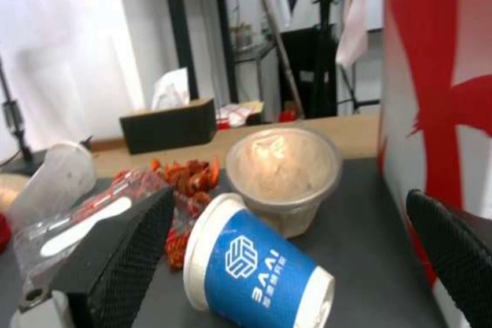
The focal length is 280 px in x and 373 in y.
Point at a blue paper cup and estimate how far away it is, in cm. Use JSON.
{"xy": [259, 275], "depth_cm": 23.4}
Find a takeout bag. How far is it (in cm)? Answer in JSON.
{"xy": [468, 89], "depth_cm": 17.4}
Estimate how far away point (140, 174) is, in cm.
51.5
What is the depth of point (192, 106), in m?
0.699
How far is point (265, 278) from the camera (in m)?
0.232
